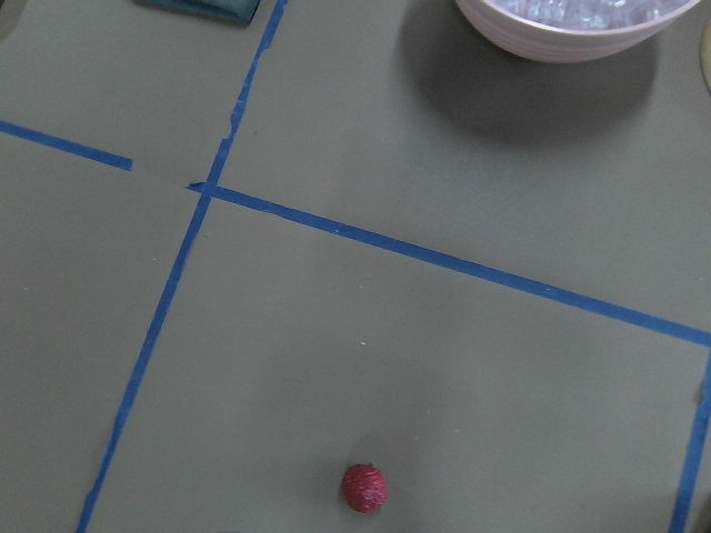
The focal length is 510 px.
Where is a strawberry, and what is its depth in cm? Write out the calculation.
Pixel: (366, 486)
Edges: (340, 489), (387, 489)
Size in pixels = 387 - 340 = 47 px
Actual size ≈ 3.2 cm
Depth = focal length * actual size / size in pixels = 510 * 3.2 / 47 = 34.7 cm
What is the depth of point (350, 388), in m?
0.383
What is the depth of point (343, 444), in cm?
37.6
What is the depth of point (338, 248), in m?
0.402
